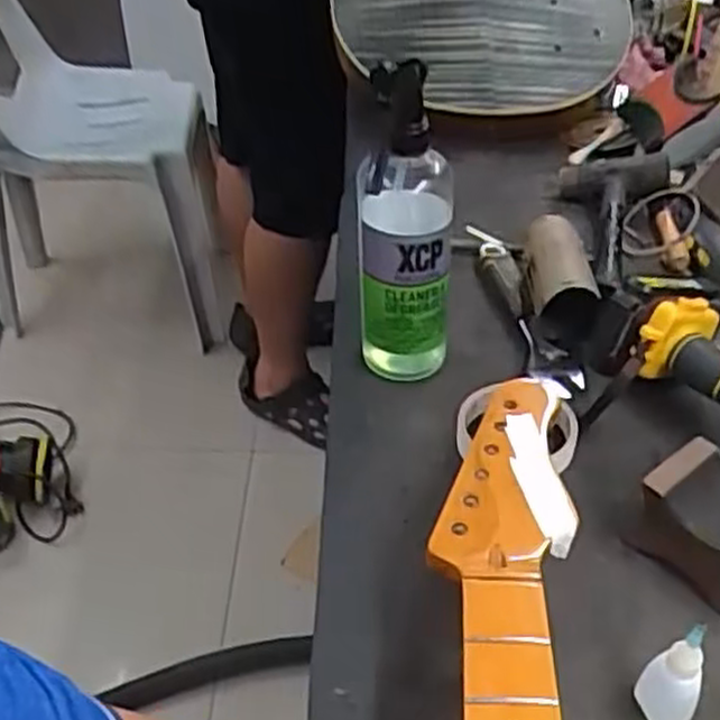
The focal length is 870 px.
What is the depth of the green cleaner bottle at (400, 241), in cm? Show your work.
Endpoints: (404, 61), (404, 382)
True size ≈ 22.3 cm
Apparent size = 382 − 61 = 321 px
Distance from the camera = focal length × true size ÷ apparent size = 870 × 22.3 ÷ 321 = 60.4 cm
